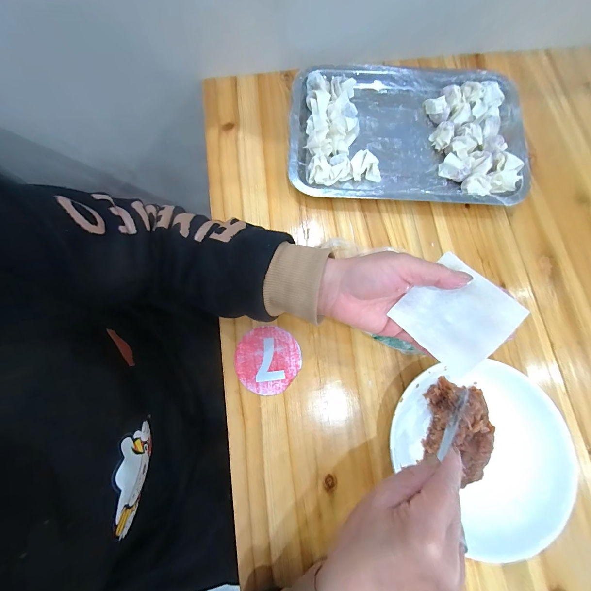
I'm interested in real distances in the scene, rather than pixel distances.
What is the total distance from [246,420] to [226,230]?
7.81 inches

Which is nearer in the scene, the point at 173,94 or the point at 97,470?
the point at 97,470

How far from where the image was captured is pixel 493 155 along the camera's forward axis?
1.155 feet

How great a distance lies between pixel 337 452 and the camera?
0.961 ft

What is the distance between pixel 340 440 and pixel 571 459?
213 millimetres

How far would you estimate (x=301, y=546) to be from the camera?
0.27m

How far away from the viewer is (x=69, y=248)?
0.20 metres

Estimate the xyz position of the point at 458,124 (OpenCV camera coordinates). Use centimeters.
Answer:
(21.9, -23.0, 37.0)

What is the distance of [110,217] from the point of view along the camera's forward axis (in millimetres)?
234

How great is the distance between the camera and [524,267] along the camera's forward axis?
0.34 m

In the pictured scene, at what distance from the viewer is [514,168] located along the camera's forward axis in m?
0.34

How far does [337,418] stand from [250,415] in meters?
0.09

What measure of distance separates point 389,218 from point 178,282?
0.27 meters

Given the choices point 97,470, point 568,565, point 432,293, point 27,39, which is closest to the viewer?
point 97,470

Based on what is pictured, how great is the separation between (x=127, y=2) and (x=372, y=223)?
1.300 ft

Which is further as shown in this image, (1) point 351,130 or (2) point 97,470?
(1) point 351,130

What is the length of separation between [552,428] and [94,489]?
1.286ft

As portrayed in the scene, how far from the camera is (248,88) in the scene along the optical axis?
1.275ft

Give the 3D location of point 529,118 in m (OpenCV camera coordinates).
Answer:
(0.335, -0.254, 0.395)

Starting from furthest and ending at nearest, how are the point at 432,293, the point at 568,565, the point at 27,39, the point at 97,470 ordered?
the point at 27,39
the point at 568,565
the point at 432,293
the point at 97,470

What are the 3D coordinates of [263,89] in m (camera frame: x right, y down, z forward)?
(-0.045, -0.295, 0.394)

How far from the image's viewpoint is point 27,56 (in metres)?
0.37

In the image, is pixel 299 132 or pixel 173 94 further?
pixel 173 94
